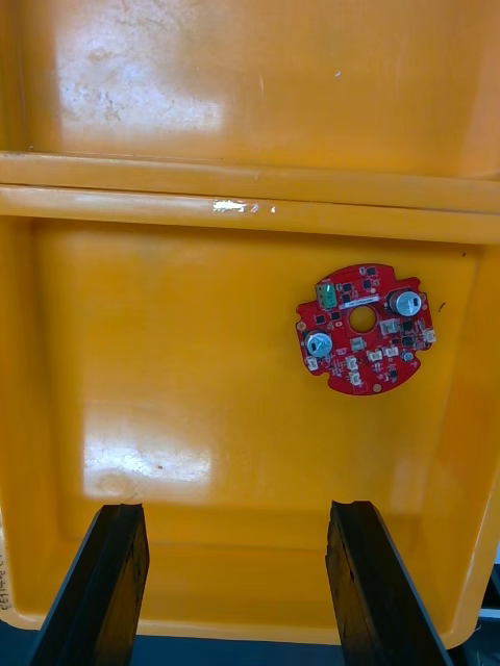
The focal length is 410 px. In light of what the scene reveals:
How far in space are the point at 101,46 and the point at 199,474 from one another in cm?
30.3

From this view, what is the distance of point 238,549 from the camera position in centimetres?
34.7

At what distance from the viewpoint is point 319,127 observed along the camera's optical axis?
25.3 cm

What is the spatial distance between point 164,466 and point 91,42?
0.296 m

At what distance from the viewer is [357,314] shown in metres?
0.282

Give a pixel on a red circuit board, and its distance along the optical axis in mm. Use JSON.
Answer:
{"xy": [363, 328], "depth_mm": 283}

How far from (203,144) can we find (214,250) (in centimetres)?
6.7

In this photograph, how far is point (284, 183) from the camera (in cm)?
20.1

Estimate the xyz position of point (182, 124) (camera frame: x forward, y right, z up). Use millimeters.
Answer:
(253, -36, 124)

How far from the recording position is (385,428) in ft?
1.024

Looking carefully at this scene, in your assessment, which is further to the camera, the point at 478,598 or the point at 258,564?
the point at 258,564

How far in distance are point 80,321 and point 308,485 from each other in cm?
21.8

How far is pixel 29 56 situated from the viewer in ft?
0.798

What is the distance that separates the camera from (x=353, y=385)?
28.6 centimetres

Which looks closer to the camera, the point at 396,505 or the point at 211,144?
the point at 211,144

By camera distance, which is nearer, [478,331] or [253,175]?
[253,175]

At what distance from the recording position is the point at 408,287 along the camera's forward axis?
275mm

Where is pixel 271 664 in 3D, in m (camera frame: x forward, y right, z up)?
(0.377, 0.029, -0.319)
